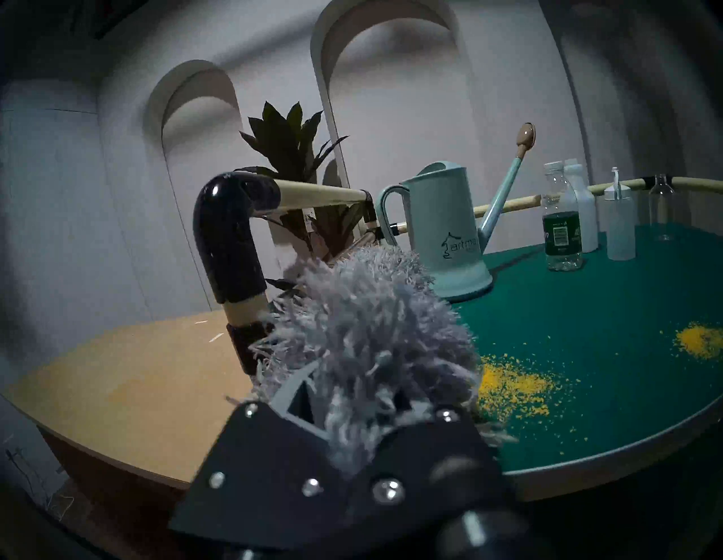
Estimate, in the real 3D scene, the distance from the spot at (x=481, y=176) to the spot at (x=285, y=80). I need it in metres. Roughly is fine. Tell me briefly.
Straight line: 1.2 m.

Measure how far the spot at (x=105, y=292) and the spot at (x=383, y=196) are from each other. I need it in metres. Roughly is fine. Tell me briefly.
Around 2.1 m.

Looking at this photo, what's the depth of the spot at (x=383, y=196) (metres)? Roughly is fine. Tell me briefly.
The camera is 0.4 m from the spot at (x=383, y=196).

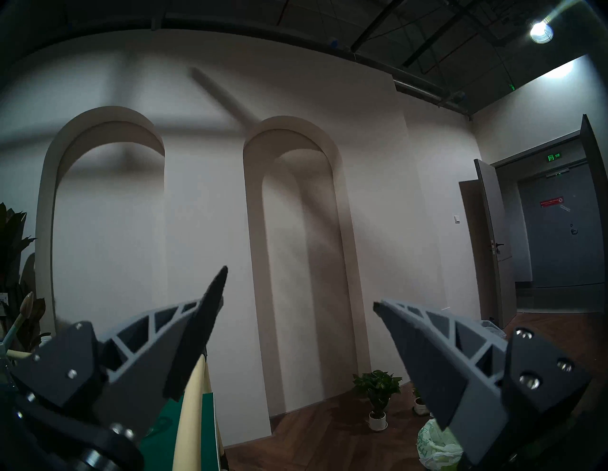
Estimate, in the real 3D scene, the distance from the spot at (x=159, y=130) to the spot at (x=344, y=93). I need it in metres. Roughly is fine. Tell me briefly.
Straight line: 1.6 m.

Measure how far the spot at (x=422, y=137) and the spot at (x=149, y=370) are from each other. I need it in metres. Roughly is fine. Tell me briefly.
Around 3.2 m.

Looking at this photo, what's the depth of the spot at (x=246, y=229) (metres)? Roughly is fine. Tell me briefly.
The camera is 1.5 m from the spot at (x=246, y=229).

